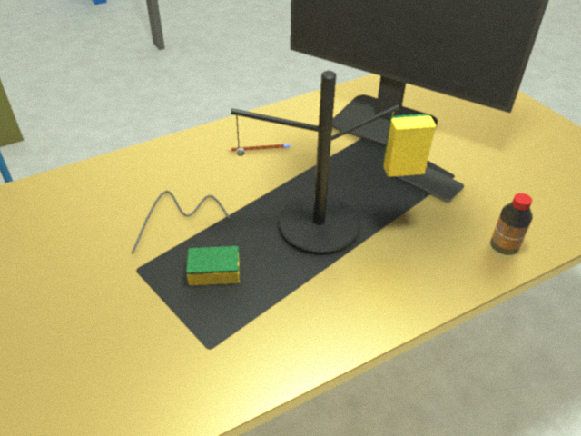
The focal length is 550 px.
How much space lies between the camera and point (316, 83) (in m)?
2.880

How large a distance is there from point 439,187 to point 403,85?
0.882ft

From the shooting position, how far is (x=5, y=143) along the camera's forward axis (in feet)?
8.026

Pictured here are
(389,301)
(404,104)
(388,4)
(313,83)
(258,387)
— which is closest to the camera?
(258,387)

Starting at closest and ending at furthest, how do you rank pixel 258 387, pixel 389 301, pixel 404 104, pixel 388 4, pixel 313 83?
pixel 258 387, pixel 389 301, pixel 388 4, pixel 404 104, pixel 313 83

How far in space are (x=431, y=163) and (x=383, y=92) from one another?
8.16 inches

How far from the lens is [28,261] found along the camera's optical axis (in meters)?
1.001

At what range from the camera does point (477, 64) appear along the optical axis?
3.705 ft

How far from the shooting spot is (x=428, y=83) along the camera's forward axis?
121.1cm

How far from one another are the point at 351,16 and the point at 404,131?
16.98 inches

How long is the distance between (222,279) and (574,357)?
1261 millimetres

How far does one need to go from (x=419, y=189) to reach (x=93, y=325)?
0.696 meters

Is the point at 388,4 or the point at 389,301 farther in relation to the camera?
the point at 388,4

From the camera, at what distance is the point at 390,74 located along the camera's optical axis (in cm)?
124.6

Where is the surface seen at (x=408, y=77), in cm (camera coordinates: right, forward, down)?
(26.1, 122.7, -31.0)

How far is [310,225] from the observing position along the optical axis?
106.0 centimetres

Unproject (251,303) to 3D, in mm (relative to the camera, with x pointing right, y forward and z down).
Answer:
(-66, 938, 147)

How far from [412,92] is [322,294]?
2.379 ft

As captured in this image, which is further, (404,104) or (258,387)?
(404,104)

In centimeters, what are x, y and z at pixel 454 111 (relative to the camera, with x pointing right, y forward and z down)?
(40.6, 138.5, -26.4)

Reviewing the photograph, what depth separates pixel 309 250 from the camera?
101.7 cm

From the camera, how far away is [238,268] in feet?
3.113
